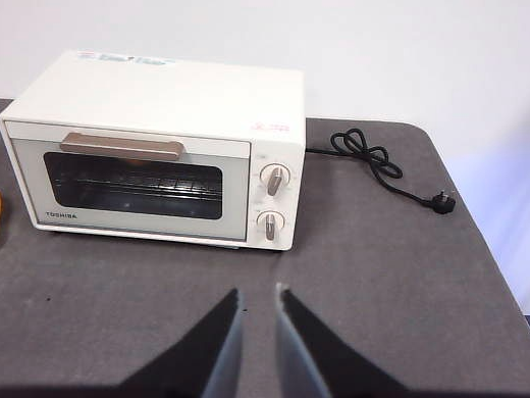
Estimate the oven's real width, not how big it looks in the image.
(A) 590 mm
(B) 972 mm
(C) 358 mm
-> C
